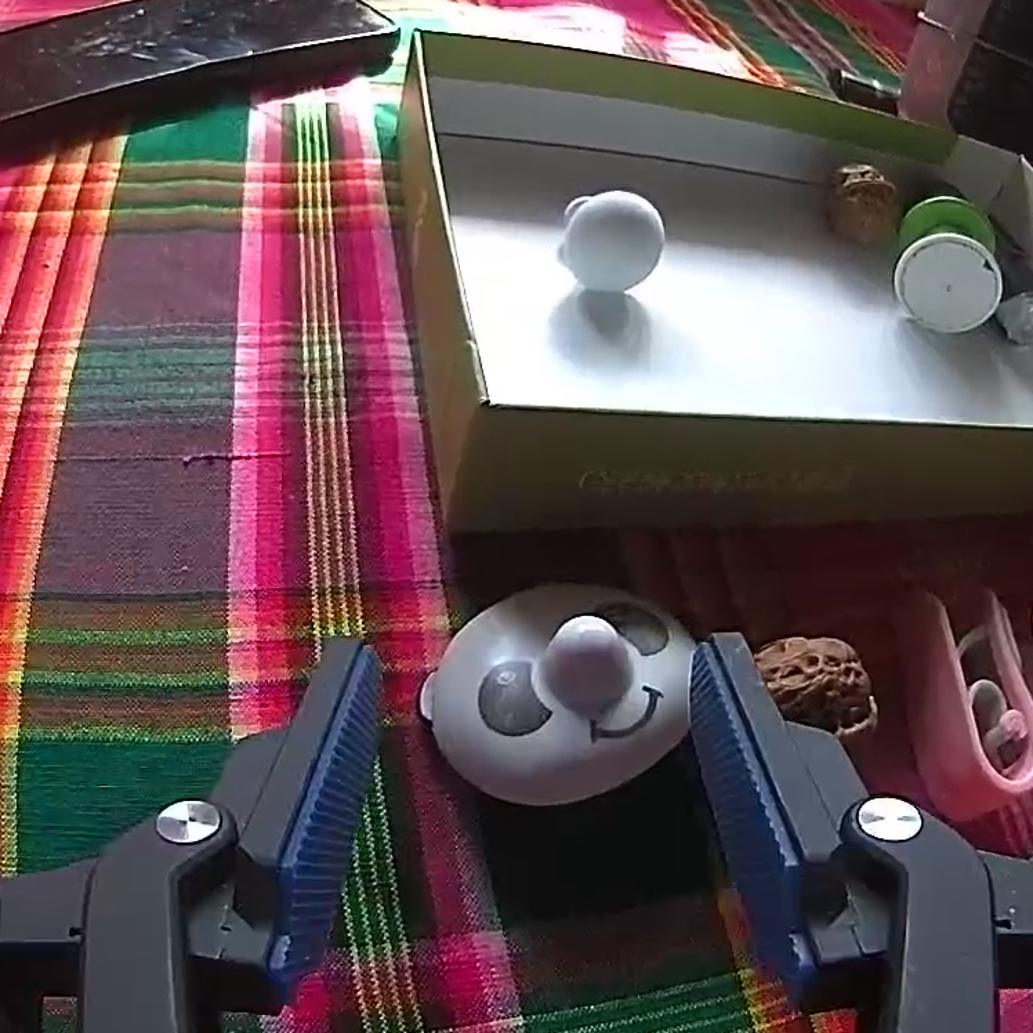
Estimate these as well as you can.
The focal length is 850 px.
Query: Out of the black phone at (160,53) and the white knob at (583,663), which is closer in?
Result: I'd say the white knob.
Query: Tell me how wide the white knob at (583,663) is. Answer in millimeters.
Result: roughly 14 millimeters
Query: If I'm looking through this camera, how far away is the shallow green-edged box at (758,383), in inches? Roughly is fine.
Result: Its depth is about 8 inches.
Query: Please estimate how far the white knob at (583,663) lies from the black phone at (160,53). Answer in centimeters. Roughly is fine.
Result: I'd say 23 centimeters.
